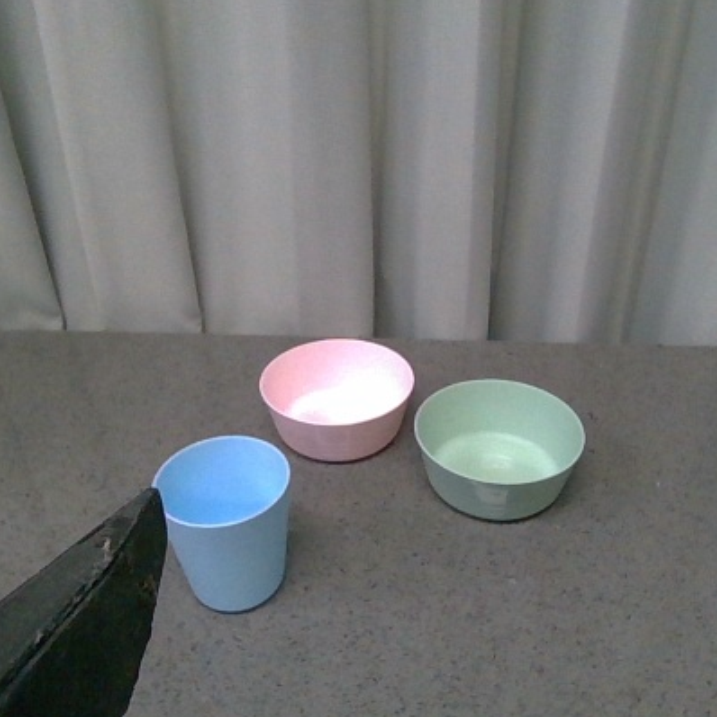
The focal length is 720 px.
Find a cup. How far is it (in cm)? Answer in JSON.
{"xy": [224, 487], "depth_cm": 44.6}
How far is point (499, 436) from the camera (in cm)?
55.4
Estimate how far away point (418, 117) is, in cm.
61.0
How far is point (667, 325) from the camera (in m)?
0.72
